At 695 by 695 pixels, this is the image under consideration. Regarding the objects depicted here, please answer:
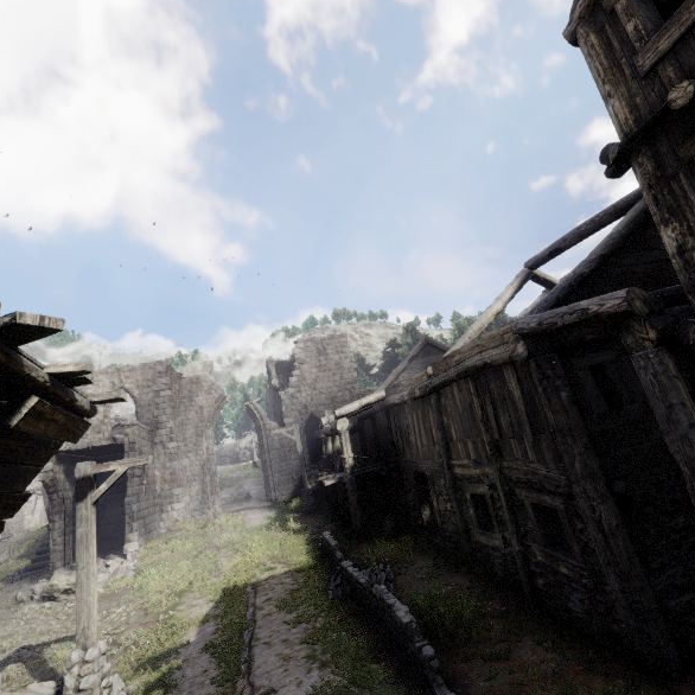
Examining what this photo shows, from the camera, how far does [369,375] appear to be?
256 ft

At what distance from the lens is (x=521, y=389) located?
26.4 ft

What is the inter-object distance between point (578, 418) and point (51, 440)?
935 cm

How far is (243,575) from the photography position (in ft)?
43.0

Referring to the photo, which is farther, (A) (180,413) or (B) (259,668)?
(A) (180,413)

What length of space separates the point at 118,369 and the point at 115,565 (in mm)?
12907

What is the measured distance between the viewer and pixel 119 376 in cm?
2451

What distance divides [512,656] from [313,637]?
4031mm

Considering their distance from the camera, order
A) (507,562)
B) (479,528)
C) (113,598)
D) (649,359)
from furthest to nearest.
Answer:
(113,598) → (479,528) → (507,562) → (649,359)

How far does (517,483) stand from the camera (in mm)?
8573

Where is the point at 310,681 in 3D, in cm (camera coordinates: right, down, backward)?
(-66, 585, -668)

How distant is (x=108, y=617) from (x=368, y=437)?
491 inches

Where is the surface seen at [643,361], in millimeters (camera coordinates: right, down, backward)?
(4180, 197, -5484)

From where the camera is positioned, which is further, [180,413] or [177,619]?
[180,413]

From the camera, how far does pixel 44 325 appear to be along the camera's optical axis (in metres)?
3.97

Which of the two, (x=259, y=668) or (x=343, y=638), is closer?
(x=259, y=668)

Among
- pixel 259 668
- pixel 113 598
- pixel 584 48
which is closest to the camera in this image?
pixel 584 48

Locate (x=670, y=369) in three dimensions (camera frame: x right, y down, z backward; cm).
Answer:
(441, 30, -530)

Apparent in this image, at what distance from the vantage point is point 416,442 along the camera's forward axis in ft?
45.3

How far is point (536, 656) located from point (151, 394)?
24.2 metres

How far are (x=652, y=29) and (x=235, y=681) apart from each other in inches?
510

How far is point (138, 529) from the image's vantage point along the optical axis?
18.0m

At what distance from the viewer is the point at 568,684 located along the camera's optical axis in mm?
5935
